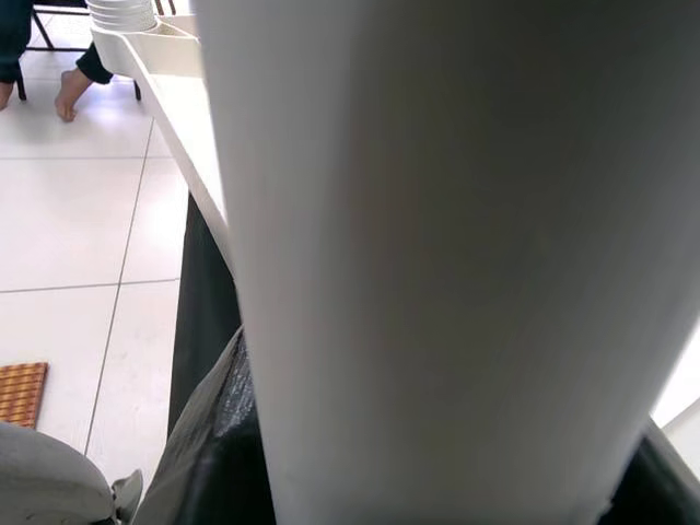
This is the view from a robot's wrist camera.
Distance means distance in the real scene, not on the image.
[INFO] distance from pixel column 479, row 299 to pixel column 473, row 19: 2.8 centimeters
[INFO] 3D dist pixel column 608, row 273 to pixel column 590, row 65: 2.2 centimeters
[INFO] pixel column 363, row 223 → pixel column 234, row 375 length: 3.5 centimeters
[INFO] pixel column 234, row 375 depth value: 6.7 centimeters
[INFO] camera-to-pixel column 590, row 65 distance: 3.9 centimeters
